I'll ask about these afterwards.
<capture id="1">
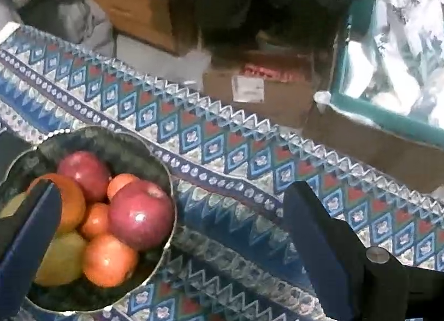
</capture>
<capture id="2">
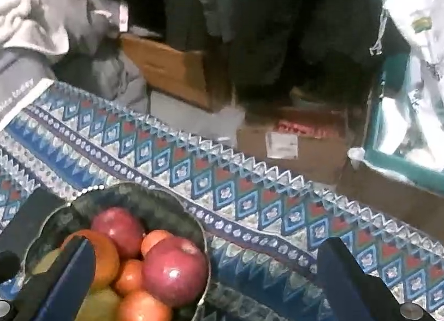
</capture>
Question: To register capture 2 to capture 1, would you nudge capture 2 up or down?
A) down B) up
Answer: B)

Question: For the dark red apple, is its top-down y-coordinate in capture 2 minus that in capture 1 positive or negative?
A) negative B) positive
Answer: B)

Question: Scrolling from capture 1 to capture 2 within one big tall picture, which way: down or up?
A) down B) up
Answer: B)

